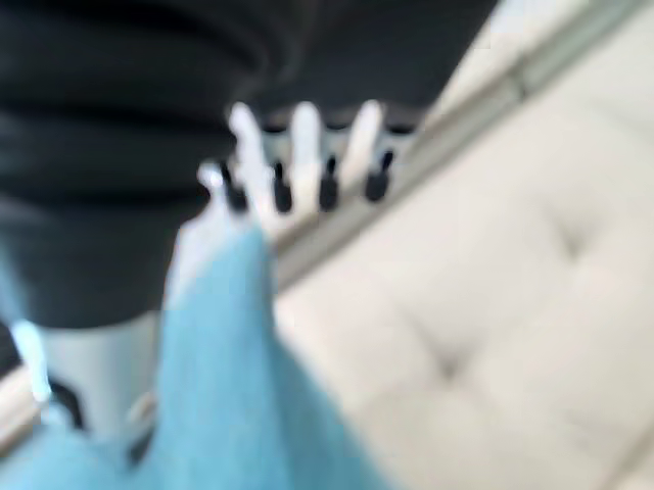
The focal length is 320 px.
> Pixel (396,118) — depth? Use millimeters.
86 millimeters
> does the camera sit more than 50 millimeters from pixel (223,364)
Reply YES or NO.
YES
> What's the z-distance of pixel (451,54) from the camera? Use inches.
2.7 inches
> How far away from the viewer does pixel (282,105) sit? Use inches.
3.3 inches
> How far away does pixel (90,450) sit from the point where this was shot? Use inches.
3.5 inches
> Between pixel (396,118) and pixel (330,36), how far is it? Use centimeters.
3.1 centimeters
